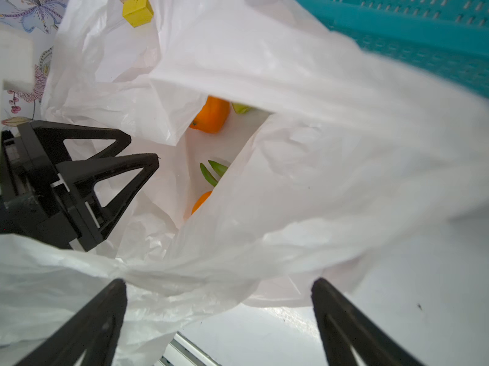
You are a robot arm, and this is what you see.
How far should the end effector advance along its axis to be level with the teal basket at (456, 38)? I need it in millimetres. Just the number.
83
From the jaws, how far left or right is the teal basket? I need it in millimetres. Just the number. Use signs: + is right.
148
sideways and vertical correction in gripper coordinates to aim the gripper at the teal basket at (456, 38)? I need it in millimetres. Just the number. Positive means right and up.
(148, 100)
